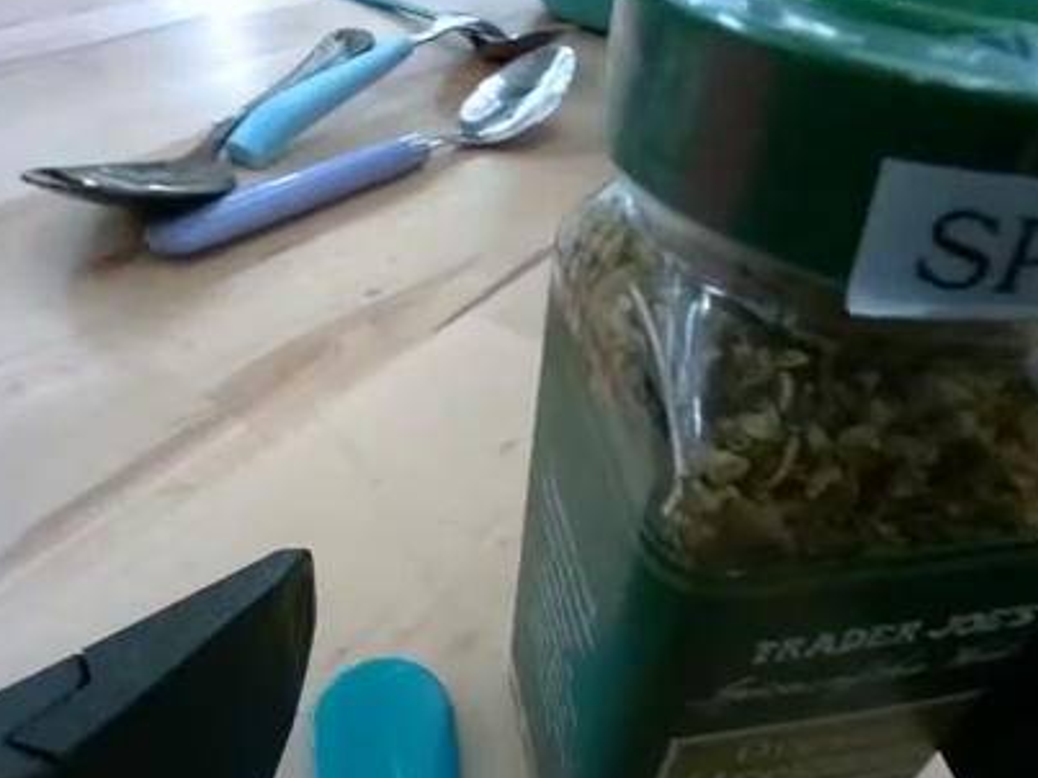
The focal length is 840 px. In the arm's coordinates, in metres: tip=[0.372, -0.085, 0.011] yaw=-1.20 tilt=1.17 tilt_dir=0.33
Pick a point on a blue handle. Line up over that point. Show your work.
Blue handle: pixel (305, 104)
Going straight down, the gripper lands at: (571, 709)
Gap right in the image ≈ -0.081 m
Gap up in the image ≈ 0.204 m
Image right, in the arm's axes = (cos(yaw), sin(yaw)) = (cos(-1.20), sin(-1.20)) = (0.362, -0.932)
Image up, in the arm's axes = (-sin(yaw), cos(yaw)) = (0.932, 0.362)
Move = gap right · image right + gap up · image up = -0.081 · (0.362, -0.932) + 0.204 · (0.932, 0.362) = (0.161, 0.149) m
Target = tip + move = (0.372, -0.085) + (0.161, 0.149) = (0.533, 0.064) m
Length of the move = √(0.161² + 0.149²) = 0.219 m
Lined up before moving (within 0.02 m)? 0.219 ≥ 0.02, so no
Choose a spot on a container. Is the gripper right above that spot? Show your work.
Container: pixel (959, 161)
Going straight down, the gripper lands at: (571, 709)
Gap right in the image ≈ 0.005 m
Gap up in the image ≈ -0.025 m (measured in the arm's xy plane; from this camera angle, the point appears above the landing spot)
Image right, in the arm's axes = (cos(yaw), sin(yaw)) = (cos(-1.20), sin(-1.20)) = (0.362, -0.932)
Image up, in the arm's axes = (-sin(yaw), cos(yaw)) = (0.932, 0.362)
Move = gap right · image right + gap up · image up = 0.005 · (0.362, -0.932) + (-0.025) · (0.932, 0.362) = (-0.021, -0.014) m
Target = tip + move = (0.372, -0.085) + (-0.021, -0.014) = (0.351, -0.099) m
Length of the move = √((-0.021)² + (-0.014)²) = 0.025 m
Lined up (within 0.02 m)? 0.025 ≥ 0.02, so no
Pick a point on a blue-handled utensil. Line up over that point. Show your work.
Blue-handled utensil: pixel (385, 727)
Going straight down, the gripper lands at: (571, 709)
Gap right in the image ≈ -0.029 m
Gap up in the image ≈ -0.006 m
Image right, in the arm's axes = (cos(yaw), sin(yaw)) = (cos(-1.20), sin(-1.20)) = (0.362, -0.932)
Image up, in the arm's axes = (-sin(yaw), cos(yaw)) = (0.932, 0.362)
Move = gap right · image right + gap up · image up = -0.029 · (0.362, -0.932) + (-0.006) · (0.932, 0.362) = (-0.016, 0.025) m
Target = tip + move = (0.372, -0.085) + (-0.016, 0.025) = (0.356, -0.060) m
Length of the move = √((-0.016)² + 0.025²) = 0.030 m
Lined up before moving (within 0.02 m)? 0.030 ≥ 0.02, so no
